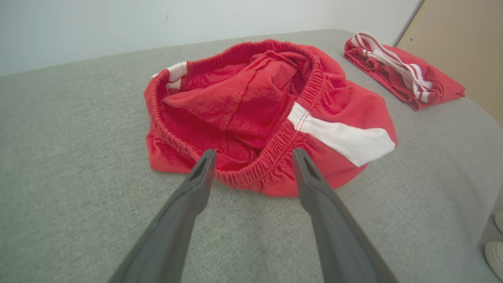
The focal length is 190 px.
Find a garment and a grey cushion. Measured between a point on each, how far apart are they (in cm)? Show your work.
Garment: pixel (261, 100), depth ≈ 14.6 cm
Grey cushion: pixel (84, 193), depth ≈ 13.5 cm
Difference in the image plane ≈ 14.8 cm
Depth difference = 14.6 - 13.5 = 1.1 cm
Distance = √(difference in the image plane² + depth difference²) = √(14.8² + 1.1²) = 14.8 cm
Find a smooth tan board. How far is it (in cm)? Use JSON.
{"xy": [453, 35], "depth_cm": 81.9}
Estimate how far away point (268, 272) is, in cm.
13.0
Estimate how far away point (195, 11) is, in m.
0.44
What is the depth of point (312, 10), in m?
0.62
